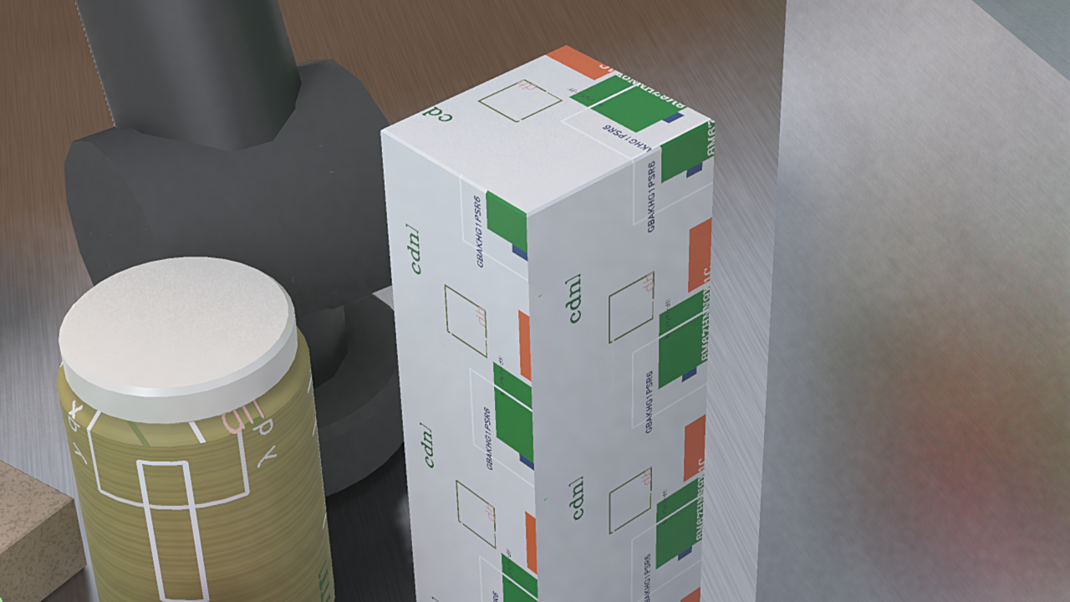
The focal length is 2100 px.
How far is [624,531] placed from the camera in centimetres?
69.8

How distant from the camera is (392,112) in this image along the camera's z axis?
1.09 m

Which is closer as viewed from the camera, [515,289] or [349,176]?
[515,289]

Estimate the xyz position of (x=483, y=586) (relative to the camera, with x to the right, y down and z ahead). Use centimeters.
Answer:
(-1.7, 9.6, 70.5)

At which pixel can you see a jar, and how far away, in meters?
(195, 436), 0.688 meters

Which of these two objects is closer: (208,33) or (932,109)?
(932,109)

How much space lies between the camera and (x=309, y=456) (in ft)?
2.40

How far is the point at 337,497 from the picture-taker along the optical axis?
2.763 feet

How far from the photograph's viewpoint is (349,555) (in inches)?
32.04

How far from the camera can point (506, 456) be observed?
25.90 inches

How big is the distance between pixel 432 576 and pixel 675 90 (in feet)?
1.43

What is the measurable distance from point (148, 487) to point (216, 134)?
149mm

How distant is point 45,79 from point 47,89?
0.48 inches

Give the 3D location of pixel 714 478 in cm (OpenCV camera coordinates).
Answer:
(7.2, 7.2, 84.6)

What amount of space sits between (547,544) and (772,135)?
0.44m

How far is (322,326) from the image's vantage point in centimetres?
83.1

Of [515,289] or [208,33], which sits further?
[208,33]

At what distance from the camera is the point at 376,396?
83.8 cm
